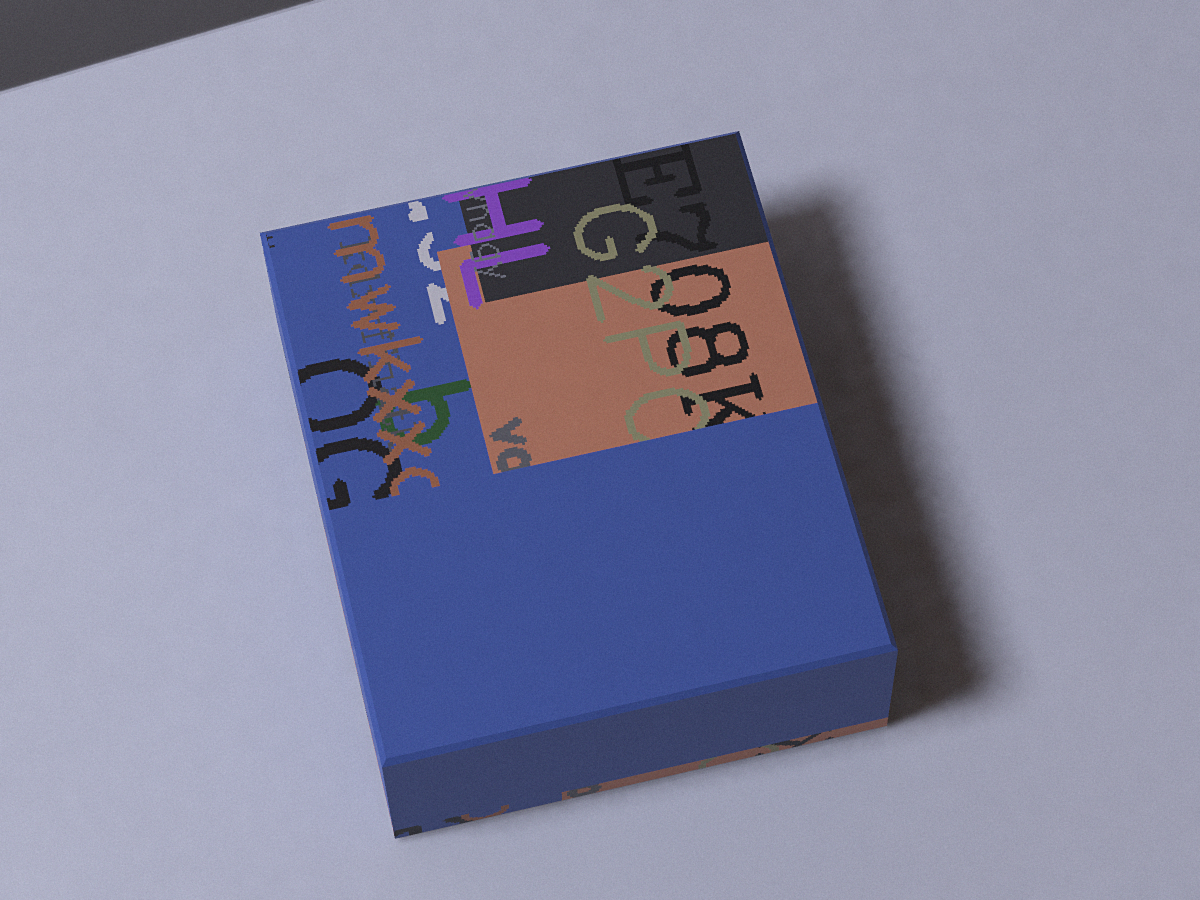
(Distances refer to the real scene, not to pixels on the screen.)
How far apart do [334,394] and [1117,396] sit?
0.386 ft

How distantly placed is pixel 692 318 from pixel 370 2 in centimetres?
9.3

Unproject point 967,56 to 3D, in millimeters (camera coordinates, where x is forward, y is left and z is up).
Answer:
(554, -57, 61)

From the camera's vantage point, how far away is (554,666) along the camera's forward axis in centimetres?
47.6

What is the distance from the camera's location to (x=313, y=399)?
1.626 feet

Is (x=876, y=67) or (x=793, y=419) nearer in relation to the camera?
(x=793, y=419)

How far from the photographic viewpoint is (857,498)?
0.518 meters

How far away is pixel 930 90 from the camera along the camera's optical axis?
1.807 feet

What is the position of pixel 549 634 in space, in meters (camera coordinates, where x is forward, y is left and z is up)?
(0.479, 0.007, -0.025)

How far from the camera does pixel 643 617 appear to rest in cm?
48.0

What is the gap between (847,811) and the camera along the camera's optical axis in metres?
0.496

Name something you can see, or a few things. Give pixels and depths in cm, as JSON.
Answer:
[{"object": "box", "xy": [576, 484], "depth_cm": 48.9}]

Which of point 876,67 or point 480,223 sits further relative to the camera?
point 876,67

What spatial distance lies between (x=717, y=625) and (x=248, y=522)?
79 millimetres

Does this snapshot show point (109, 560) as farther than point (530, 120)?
No

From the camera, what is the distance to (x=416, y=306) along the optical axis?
50.2cm

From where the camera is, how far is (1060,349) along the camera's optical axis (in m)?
0.529

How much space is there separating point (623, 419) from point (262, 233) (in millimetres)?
60
